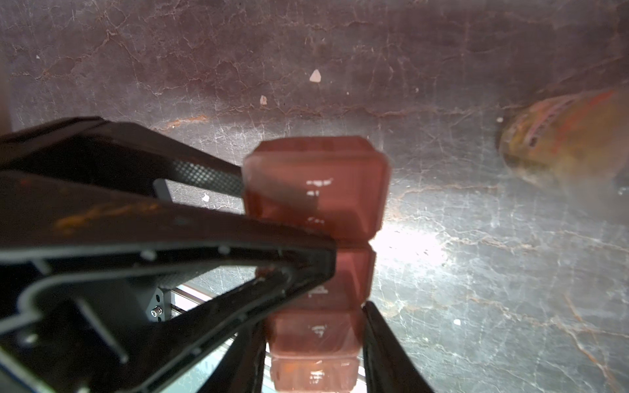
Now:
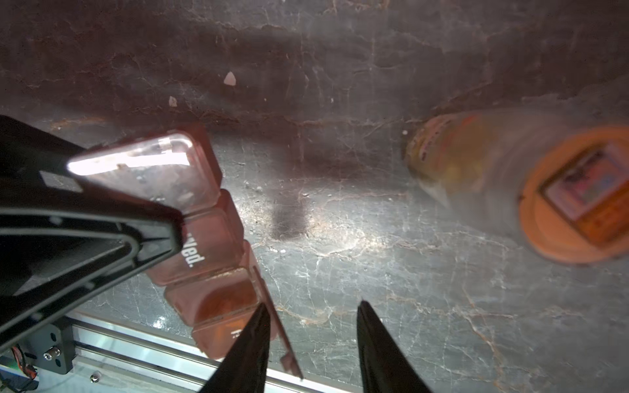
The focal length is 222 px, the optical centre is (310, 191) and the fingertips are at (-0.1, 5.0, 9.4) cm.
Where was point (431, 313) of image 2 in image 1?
[522, 321]
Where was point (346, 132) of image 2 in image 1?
[431, 121]
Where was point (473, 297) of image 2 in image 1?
[581, 308]
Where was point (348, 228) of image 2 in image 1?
[426, 221]
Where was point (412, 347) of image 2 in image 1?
[495, 357]
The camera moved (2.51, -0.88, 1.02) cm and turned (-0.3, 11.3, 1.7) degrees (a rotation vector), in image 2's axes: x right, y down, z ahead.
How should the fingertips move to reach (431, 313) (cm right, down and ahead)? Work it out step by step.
Same point in image 1: (522, 321)
Lens distortion: small
Without the rotation = (522, 321) rotated by (0.3, -11.3, -1.7) degrees = (453, 296)
Disparity in x = 453 - 431 = 22 px
Pixels from centre = 453 - 310 = 143 px
Depth = (focal length * move right - pixels from centre * move ahead) / disparity = (222 * 2.51 - 143 * 1.02) / 22 = (557.22 - 145.86) / 22 = 411.36 / 22 = 18.7 cm
Right of the camera ≈ 10.3 cm
Down from the camera ≈ 9.7 cm
Offset = (right, down, depth) - fingertips = (10.3, 9.7, 18.7) - (-0.1, 5.0, 9.4) = (10.4, 4.7, 9.3) cm
If I closed now, would that point be between the fingertips? no
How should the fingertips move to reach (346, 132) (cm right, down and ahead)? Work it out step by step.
Same point in image 1: (431, 121)
Lens distortion: small
Without the rotation = (431, 121) rotated by (0.3, -11.3, -1.7) degrees = (377, 123)
Disparity in x = 377 - 346 = 31 px
Pixels from centre = 377 - 310 = 67 px
Depth = (focal length * move right - pixels from centre * move ahead) / disparity = (222 * 2.51 - 67 * 1.02) / 31 = (557.22 - 68.34) / 31 = 488.88 / 31 = 15.8 cm
Right of the camera ≈ 2.6 cm
Down from the camera ≈ -3.9 cm
Offset = (right, down, depth) - fingertips = (2.6, -3.9, 15.8) - (-0.1, 5.0, 9.4) = (2.7, -8.9, 6.4) cm
If I closed now, would that point be between the fingertips? no
